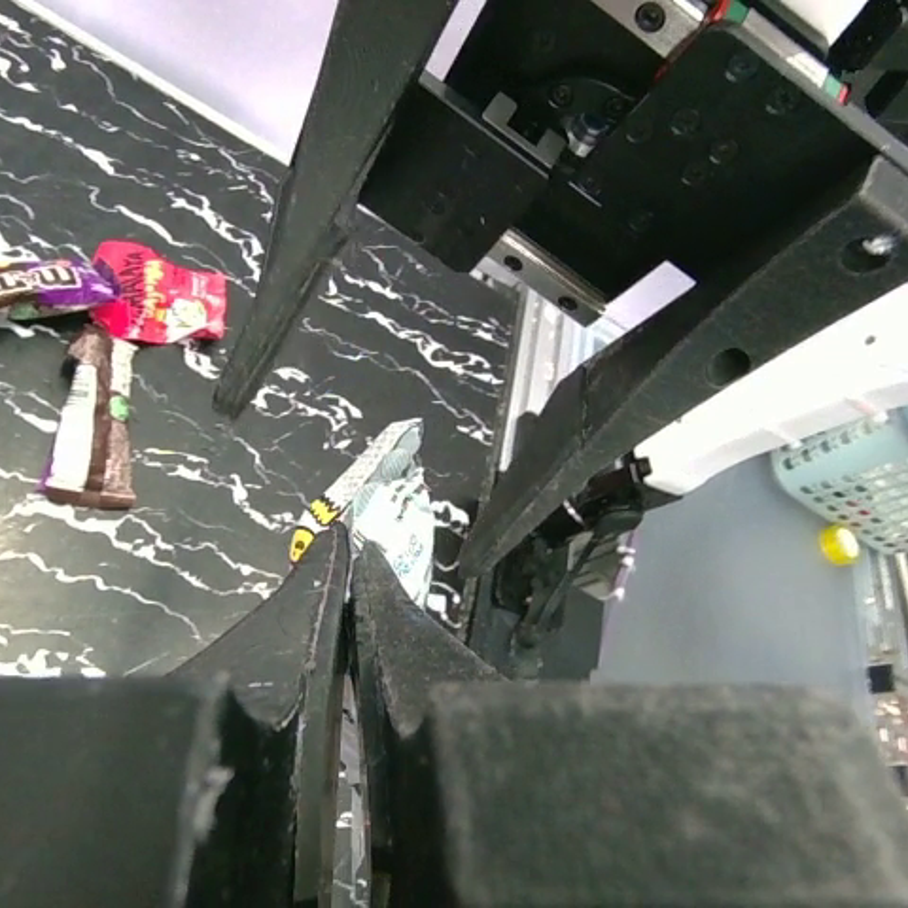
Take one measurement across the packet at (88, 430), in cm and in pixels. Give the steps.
True size ≈ 12.1 cm
Opposite edges: (88, 505), (90, 326)
Apparent size = sqrt((90 - 88)^2 + (505 - 326)^2) = 179 px
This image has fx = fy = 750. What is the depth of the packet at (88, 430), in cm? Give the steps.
Depth = focal length * true size / apparent size = 750 * 12.1 / 179 = 50.7 cm
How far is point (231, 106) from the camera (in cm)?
69.1
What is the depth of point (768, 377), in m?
0.460
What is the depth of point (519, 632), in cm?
59.6
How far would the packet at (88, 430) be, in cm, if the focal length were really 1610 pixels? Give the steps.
Depth = focal length * true size / apparent size = 1610 * 12.1 / 179 = 108.8 cm
